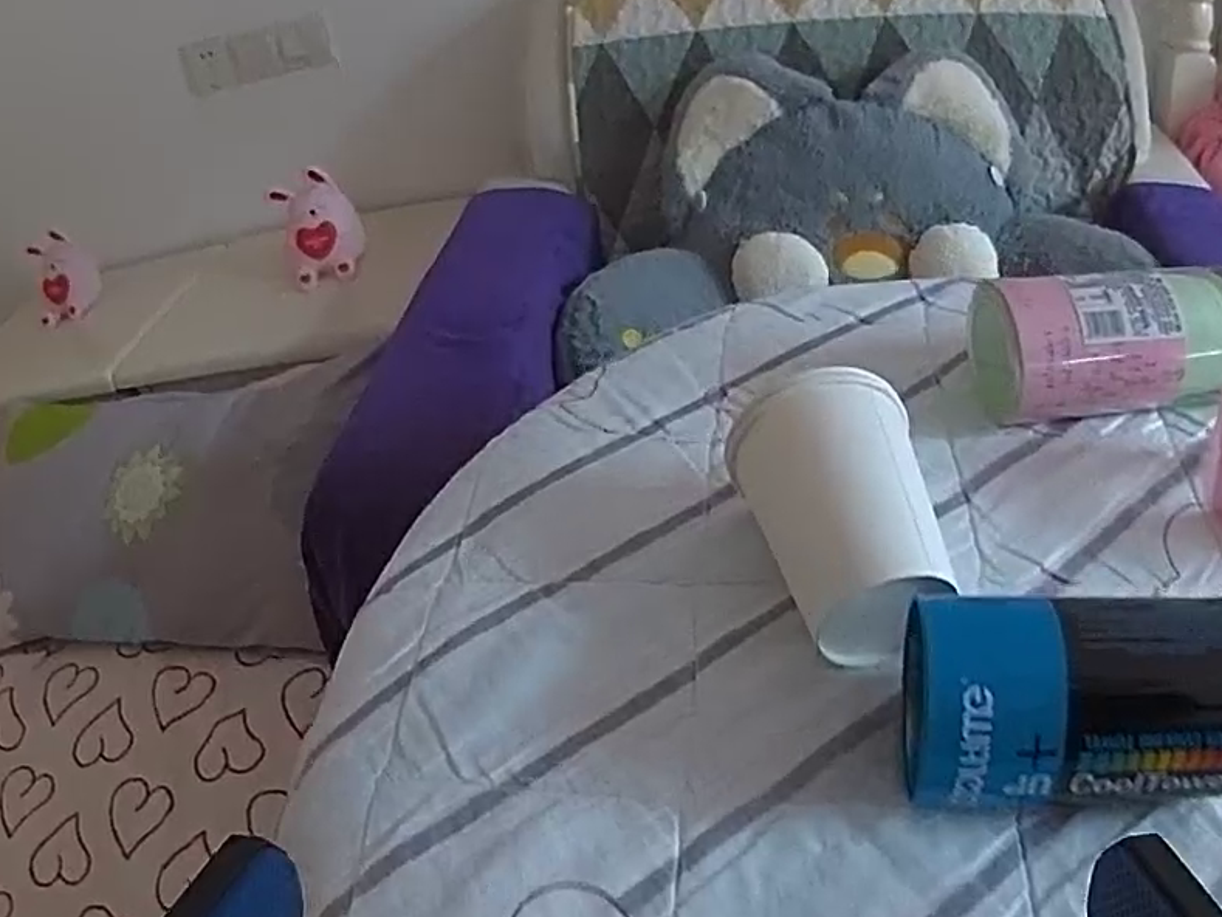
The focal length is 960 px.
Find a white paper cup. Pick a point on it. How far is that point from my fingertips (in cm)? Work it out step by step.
Where the fingertips would meet: at (687, 818), depth ≈ 13.1 cm
White paper cup: at (826, 476), depth ≈ 32.8 cm
Forward = object depth - fingertip depth = 32.8 - 13.1 = 19.7 cm
Right of the fingertips ≈ 4.8 cm
Down from the fingertips ≈ -6.7 cm
Total distance = sqrt(forward^2 + right^2 + down^2) = sqrt(19.7^2 + 4.8^2 + (-6.7)^2) = 21.4 cm
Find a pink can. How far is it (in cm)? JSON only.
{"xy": [1143, 335], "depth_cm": 38.5}
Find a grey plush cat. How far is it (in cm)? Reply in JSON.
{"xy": [790, 189], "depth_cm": 92.3}
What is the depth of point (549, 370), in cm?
88.4
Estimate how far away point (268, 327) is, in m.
1.133
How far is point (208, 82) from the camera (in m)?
1.186
